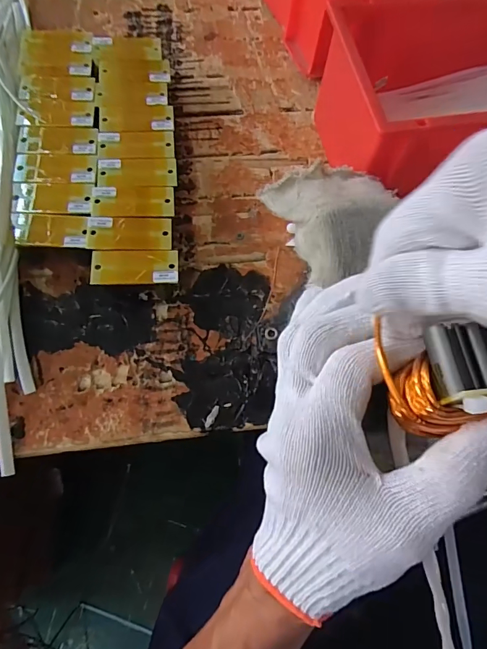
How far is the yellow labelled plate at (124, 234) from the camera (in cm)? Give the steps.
Endpoints: (87, 234), (172, 234)
True size ≈ 7.3 cm
Size in the image = 172 - 87 = 85 px
Focal length ≈ 410 px
Distance from the camera = focal length · true size / size in the image = 410 · 7.3 / 85 = 35.2 cm
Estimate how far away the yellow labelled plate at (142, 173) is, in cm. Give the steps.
Endpoints: (97, 172), (177, 172)
True size ≈ 7.3 cm
Size in the image = 177 - 97 = 80 px
Distance from the camera = focal length · true size / size in the image = 410 · 7.3 / 80 = 37.4 cm
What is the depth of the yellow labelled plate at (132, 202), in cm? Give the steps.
Endpoints: (91, 202), (174, 202)
True size ≈ 7.4 cm
Size in the image = 174 - 91 = 83 px
Distance from the camera = focal length · true size / size in the image = 410 · 7.4 / 83 = 36.6 cm
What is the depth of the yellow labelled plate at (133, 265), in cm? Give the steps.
Endpoints: (90, 268), (178, 267)
True size ≈ 7.3 cm
Size in the image = √((178 - 90)² + (268 - 267)²) = 88 px
Distance from the camera = focal length · true size / size in the image = 410 · 7.3 / 88 = 34.0 cm
